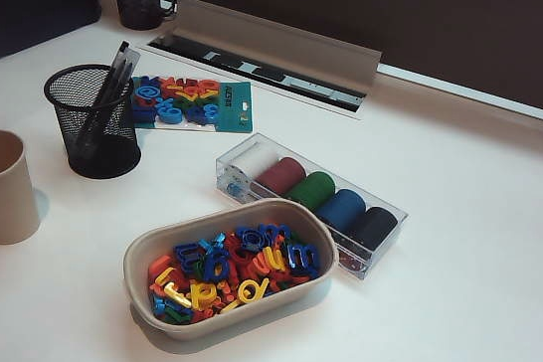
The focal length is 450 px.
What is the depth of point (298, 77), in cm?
73.9
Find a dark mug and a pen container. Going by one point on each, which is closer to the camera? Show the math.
Dark mug: pixel (142, 13), depth ≈ 78.7 cm
Pen container: pixel (97, 132), depth ≈ 48.9 cm
Compare the depths: 48.9 < 78.7
Answer: pen container
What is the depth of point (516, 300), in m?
0.456
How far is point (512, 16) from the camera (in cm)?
61.9
